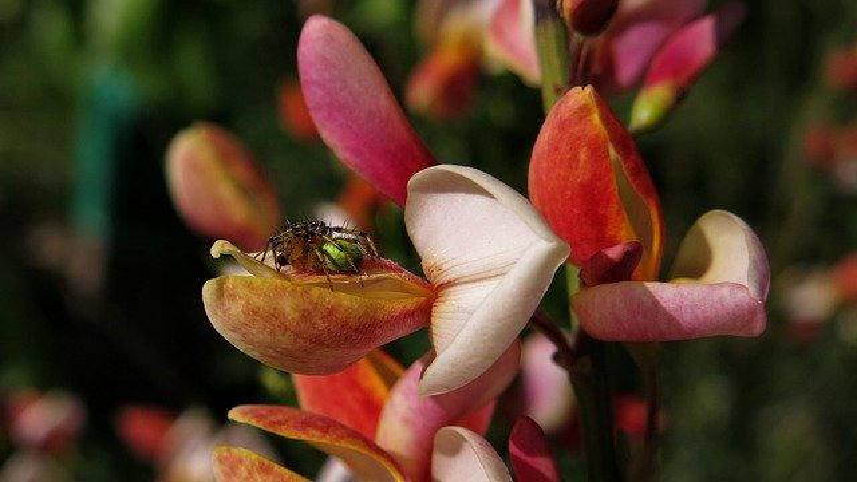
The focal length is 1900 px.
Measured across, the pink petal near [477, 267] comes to 1.0 centimeters.
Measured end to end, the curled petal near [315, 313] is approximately 1.6 centimeters.
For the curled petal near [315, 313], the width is 0.7 centimeters.
